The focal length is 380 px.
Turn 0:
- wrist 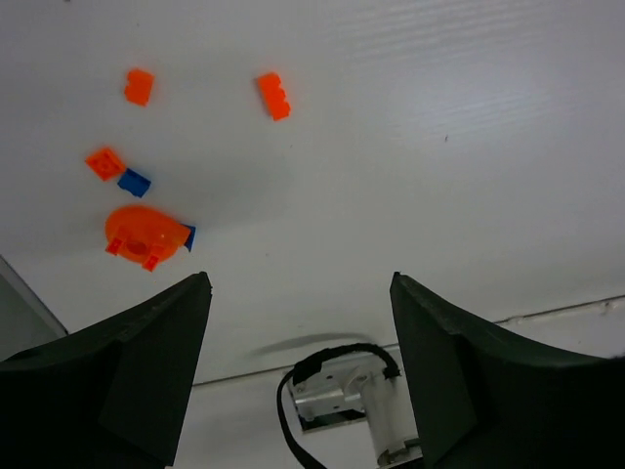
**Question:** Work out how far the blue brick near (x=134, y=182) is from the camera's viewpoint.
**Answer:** 22.7 cm

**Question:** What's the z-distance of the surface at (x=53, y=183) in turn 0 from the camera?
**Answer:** 22.7 cm

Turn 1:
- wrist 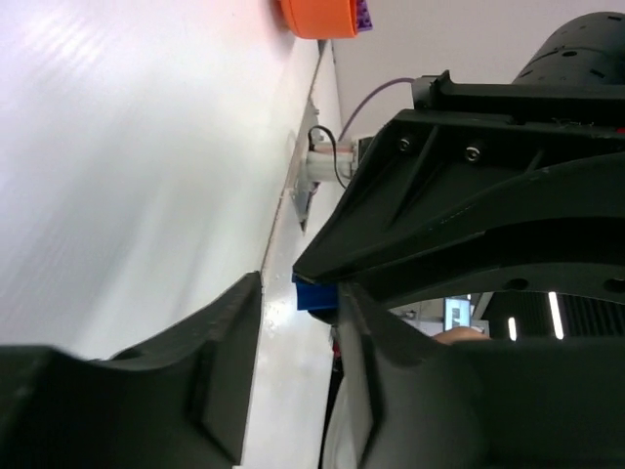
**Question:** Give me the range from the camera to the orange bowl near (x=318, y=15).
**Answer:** 45.9 cm

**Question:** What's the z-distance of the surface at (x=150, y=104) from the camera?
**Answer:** 25.3 cm

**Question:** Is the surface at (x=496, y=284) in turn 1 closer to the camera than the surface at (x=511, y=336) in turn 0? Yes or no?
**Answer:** no

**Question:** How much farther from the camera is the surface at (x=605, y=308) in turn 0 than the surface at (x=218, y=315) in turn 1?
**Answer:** 27.4 cm

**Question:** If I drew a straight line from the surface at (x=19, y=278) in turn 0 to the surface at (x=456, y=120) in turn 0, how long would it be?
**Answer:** 31.4 cm

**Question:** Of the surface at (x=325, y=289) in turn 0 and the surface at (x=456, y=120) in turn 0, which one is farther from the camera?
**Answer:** the surface at (x=325, y=289) in turn 0

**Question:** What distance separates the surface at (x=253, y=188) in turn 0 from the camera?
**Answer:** 24.7 cm

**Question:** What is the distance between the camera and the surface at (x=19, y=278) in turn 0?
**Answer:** 26.6 cm

